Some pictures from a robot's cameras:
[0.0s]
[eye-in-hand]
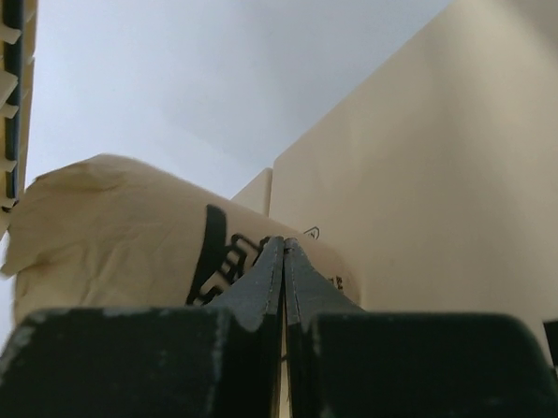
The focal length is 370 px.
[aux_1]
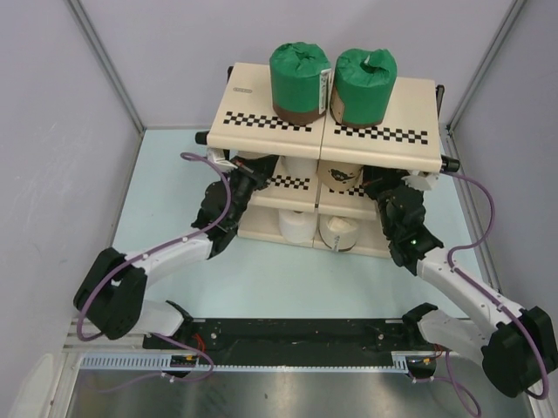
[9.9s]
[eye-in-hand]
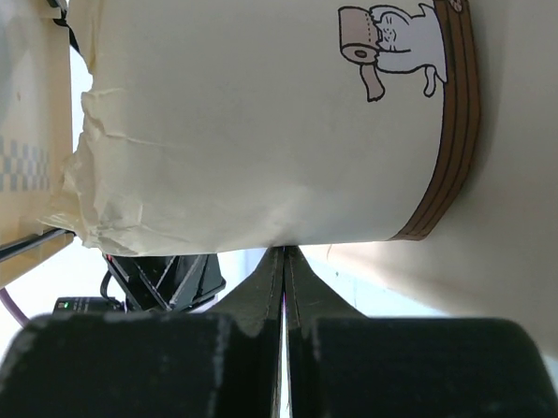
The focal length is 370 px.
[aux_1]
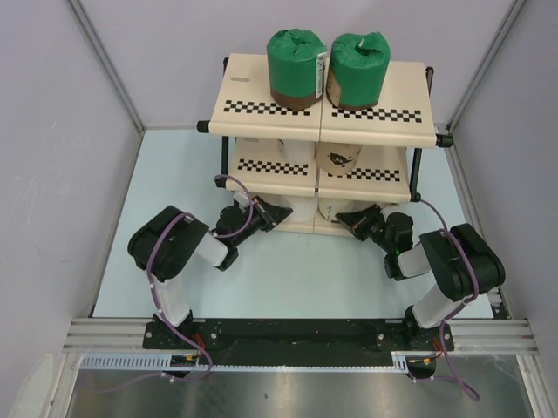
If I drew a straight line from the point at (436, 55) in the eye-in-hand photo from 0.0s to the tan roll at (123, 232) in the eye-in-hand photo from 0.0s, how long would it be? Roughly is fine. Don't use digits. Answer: Seventeen centimetres.
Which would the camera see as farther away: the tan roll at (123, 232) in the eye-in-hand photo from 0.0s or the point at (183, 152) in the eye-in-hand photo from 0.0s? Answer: The point at (183, 152) in the eye-in-hand photo from 0.0s.
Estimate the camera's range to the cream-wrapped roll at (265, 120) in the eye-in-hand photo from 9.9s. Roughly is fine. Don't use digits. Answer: Eleven centimetres.
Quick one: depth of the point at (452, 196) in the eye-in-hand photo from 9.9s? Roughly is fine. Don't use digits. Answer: Fourteen centimetres.
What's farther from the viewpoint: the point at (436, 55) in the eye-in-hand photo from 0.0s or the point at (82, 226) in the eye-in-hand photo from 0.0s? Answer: The point at (436, 55) in the eye-in-hand photo from 0.0s.
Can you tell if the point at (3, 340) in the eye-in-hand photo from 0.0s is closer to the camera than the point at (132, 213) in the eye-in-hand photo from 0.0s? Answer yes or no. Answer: No.
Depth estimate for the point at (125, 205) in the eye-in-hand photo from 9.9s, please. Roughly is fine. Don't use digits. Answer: Eleven centimetres.
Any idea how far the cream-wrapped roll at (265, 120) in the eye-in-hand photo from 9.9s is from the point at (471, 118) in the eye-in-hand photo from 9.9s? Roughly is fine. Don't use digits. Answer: Seven centimetres.
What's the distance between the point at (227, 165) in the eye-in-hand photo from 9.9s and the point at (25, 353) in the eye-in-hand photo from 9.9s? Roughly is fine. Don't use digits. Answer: Eight centimetres.
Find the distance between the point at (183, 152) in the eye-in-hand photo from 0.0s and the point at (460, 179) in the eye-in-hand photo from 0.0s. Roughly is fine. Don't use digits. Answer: Sixty-one centimetres.
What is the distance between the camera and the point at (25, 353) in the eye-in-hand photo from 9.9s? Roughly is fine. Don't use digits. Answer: Three centimetres.
